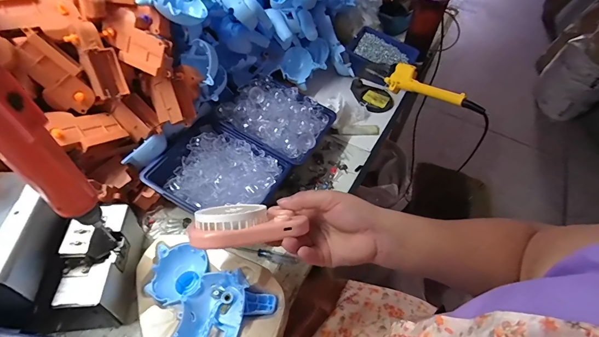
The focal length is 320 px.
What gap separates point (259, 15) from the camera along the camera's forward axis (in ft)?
1.76

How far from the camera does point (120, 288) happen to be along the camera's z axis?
0.39m

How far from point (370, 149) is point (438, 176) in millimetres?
626

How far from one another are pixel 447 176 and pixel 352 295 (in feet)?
2.51

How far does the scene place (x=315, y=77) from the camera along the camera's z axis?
692mm

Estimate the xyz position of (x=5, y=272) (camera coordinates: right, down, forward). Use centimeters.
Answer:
(-25.7, 9.1, 28.0)

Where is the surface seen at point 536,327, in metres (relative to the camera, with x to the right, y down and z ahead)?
(0.142, 0.095, 0.192)

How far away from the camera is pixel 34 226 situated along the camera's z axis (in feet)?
1.04

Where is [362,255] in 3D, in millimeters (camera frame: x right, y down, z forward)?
(64, 89, 329)

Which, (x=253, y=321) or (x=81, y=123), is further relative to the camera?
(x=81, y=123)

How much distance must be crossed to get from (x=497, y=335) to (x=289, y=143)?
34.9 centimetres

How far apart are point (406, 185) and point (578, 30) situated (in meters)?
1.48

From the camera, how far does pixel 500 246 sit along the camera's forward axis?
0.33m

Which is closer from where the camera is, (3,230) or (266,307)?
(3,230)

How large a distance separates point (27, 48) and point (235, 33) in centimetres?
29.4

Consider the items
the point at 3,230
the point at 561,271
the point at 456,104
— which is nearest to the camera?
the point at 561,271

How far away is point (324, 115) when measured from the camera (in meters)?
0.55

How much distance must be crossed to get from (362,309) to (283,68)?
45.7cm

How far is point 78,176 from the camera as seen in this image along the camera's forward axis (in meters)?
0.28

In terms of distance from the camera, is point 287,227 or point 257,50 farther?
point 257,50

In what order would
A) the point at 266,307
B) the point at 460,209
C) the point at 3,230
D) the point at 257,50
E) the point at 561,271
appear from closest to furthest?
1. the point at 561,271
2. the point at 3,230
3. the point at 266,307
4. the point at 257,50
5. the point at 460,209

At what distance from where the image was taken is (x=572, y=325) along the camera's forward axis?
18.5 centimetres

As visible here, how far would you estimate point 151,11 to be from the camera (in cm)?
41.2
